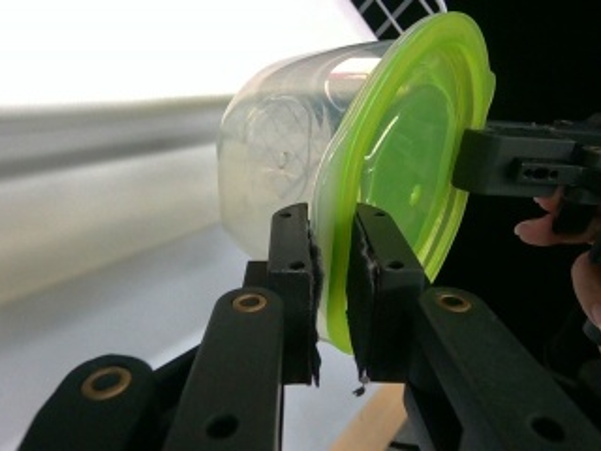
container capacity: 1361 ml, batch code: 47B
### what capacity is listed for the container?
The container's listed capacity is 1361 ml.

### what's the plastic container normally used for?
storing food

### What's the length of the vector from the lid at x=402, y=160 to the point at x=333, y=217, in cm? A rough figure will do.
7

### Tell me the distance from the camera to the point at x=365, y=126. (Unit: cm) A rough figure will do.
10

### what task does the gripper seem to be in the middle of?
handling a container's green lid

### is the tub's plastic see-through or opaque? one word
see-through

